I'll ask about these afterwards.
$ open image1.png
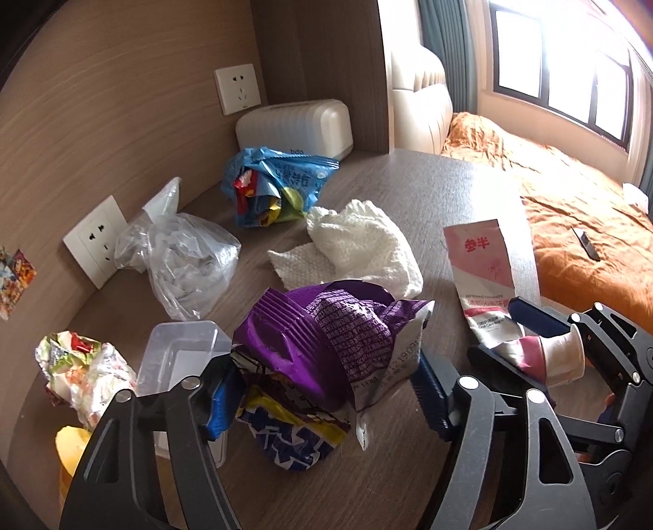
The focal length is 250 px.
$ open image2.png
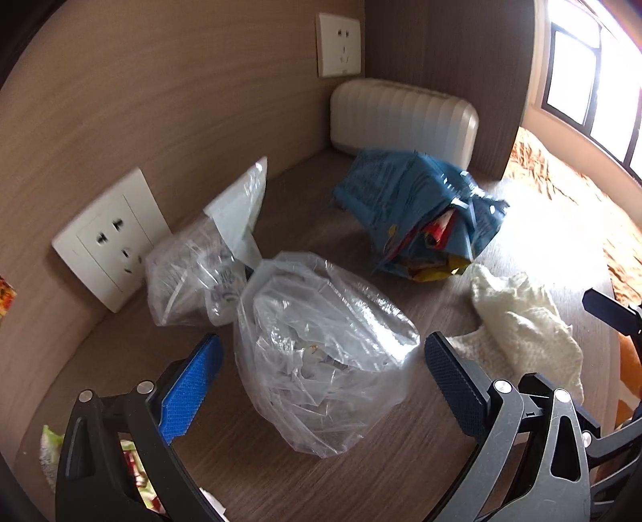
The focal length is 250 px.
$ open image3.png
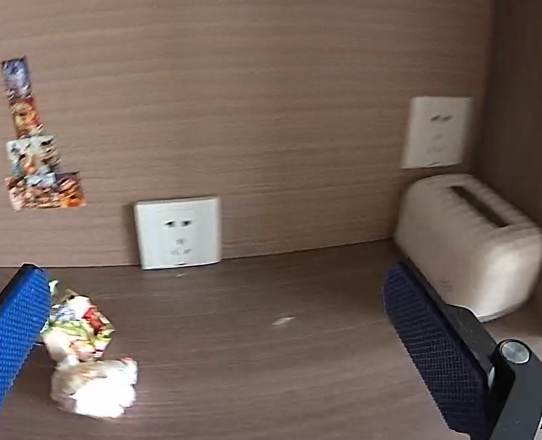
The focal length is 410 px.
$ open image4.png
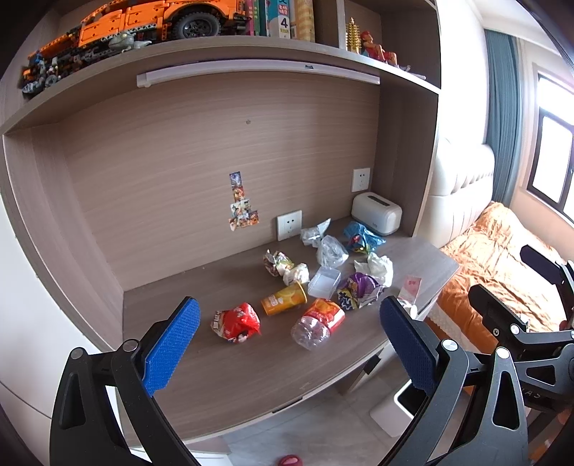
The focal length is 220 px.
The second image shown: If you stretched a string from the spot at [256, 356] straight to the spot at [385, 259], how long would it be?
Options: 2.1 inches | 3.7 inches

3.7 inches

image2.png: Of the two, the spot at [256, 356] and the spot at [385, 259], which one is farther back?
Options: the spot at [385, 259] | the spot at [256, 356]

the spot at [385, 259]

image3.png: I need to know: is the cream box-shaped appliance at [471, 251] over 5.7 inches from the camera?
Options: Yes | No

Yes

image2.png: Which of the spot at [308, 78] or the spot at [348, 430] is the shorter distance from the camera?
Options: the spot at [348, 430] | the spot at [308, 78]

the spot at [348, 430]

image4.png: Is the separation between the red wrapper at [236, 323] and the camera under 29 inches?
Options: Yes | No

Yes

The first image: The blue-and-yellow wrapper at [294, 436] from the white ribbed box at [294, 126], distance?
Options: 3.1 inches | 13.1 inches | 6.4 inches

13.1 inches

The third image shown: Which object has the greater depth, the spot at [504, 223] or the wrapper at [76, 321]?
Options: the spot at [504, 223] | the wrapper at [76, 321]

the spot at [504, 223]

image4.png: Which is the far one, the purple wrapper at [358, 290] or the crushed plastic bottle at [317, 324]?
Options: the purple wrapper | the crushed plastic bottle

the purple wrapper

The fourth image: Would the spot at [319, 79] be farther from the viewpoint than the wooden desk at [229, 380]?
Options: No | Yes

Yes

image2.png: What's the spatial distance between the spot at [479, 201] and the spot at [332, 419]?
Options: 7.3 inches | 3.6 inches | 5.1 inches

5.1 inches

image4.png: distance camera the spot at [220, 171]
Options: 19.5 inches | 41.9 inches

19.5 inches

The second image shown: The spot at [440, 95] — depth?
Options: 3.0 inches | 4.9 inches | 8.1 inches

8.1 inches

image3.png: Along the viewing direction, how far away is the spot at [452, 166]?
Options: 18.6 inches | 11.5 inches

18.6 inches

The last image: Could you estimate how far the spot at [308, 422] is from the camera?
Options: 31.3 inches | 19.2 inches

31.3 inches

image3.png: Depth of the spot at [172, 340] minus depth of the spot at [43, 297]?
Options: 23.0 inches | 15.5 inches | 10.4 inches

10.4 inches

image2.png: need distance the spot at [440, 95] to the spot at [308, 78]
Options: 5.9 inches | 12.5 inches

5.9 inches

